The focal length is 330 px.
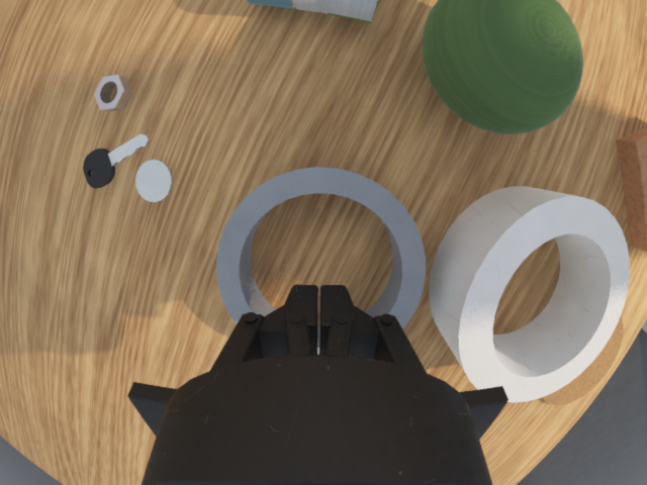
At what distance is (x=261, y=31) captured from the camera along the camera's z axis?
145 mm

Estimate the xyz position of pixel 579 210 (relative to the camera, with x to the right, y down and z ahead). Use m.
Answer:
(0.115, -0.014, 0.117)

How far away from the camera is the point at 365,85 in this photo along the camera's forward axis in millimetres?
152

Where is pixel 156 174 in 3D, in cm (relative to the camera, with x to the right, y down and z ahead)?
(-9.1, -3.7, 16.1)

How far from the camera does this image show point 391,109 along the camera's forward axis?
0.15 m

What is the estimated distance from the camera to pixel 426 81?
0.15 m

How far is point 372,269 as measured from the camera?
0.17 m

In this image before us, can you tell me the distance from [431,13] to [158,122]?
0.475 ft

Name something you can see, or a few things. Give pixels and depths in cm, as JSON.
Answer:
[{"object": "ball", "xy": [502, 62], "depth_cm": 8.9}, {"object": "key", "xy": [108, 161], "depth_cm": 15.8}, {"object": "coin", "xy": [154, 180], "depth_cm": 16.2}, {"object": "nut", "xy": [106, 92], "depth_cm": 14.7}]

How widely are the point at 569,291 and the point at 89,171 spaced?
299 millimetres

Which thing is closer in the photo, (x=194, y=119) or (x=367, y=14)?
(x=367, y=14)

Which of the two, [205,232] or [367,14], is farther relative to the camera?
[205,232]

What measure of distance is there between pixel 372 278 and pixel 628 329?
0.767 ft

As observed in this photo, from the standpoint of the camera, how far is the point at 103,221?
0.17 m

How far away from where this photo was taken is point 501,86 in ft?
0.31

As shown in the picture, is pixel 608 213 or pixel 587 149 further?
pixel 587 149

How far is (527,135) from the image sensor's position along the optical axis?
155 mm

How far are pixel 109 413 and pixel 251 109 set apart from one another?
0.844 feet
